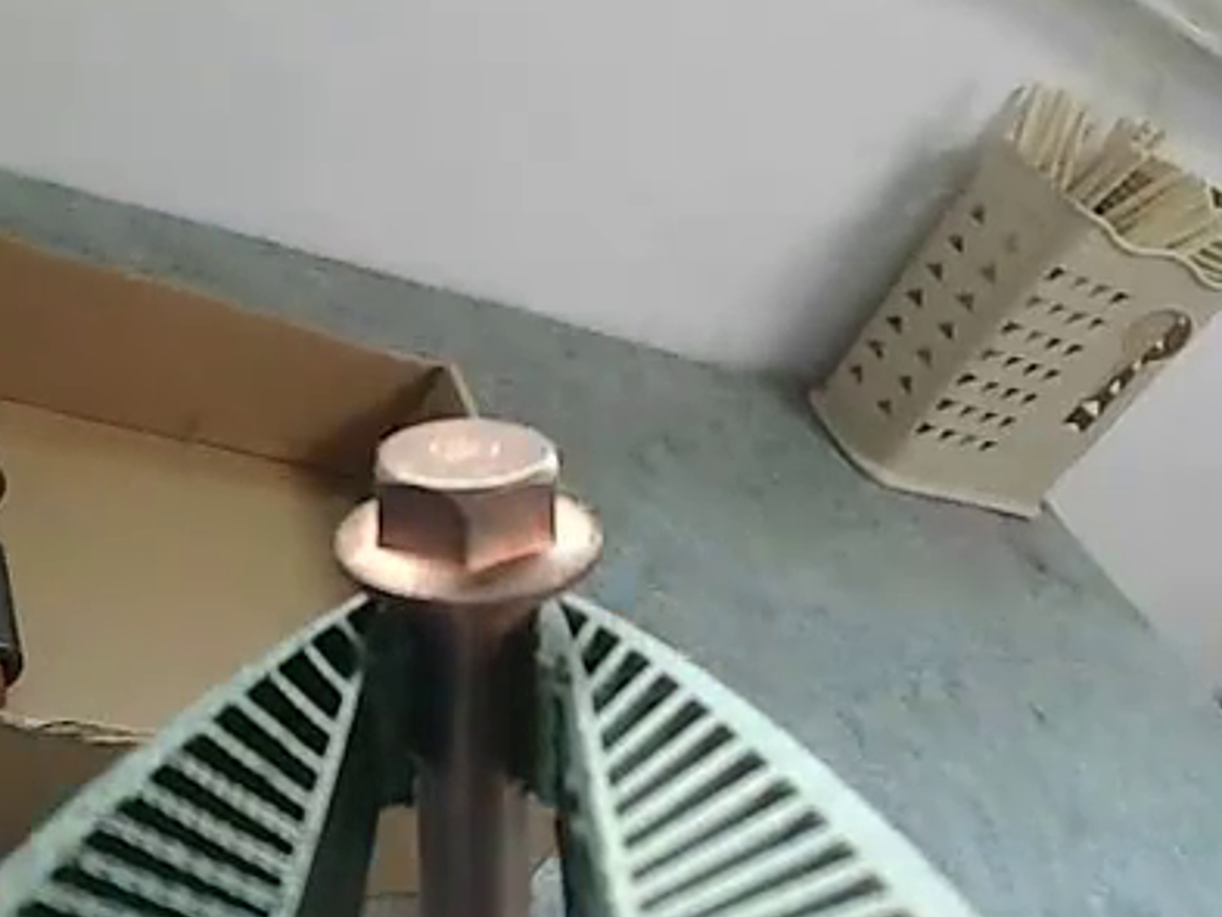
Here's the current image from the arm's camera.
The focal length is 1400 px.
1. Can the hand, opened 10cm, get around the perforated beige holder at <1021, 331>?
no
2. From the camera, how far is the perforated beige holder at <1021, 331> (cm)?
71.4cm.
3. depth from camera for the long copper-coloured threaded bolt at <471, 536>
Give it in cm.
It's roughly 10.3cm from the lens.
